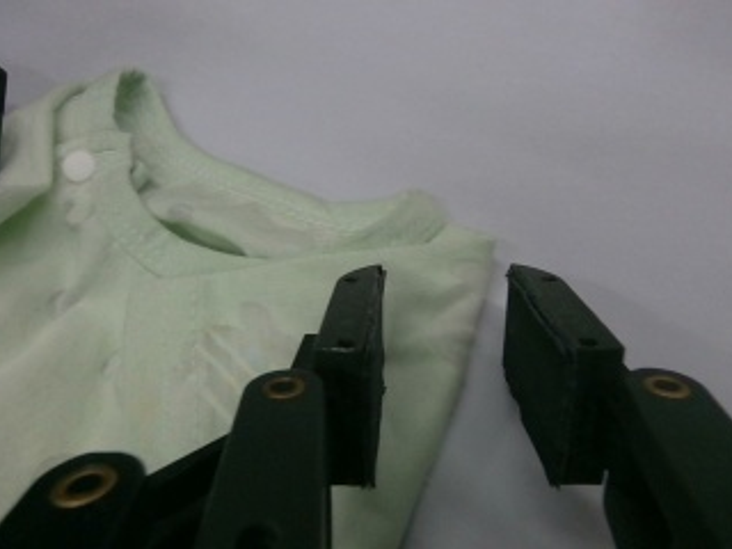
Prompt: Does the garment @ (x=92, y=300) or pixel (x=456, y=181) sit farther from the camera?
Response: pixel (x=456, y=181)

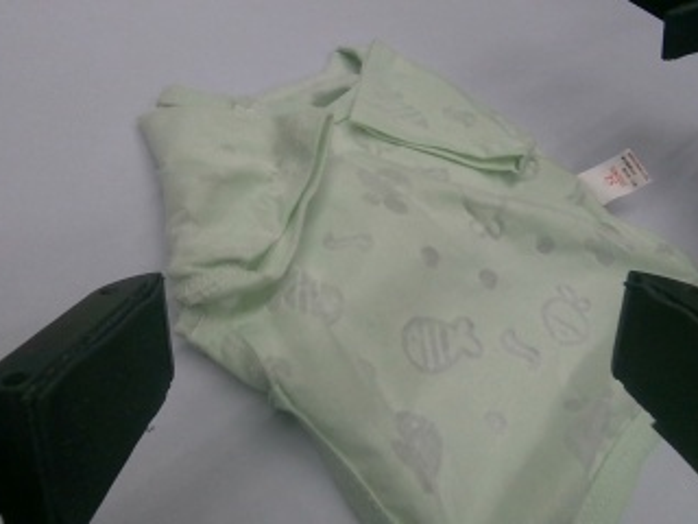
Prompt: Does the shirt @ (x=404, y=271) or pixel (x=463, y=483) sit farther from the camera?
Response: the shirt @ (x=404, y=271)

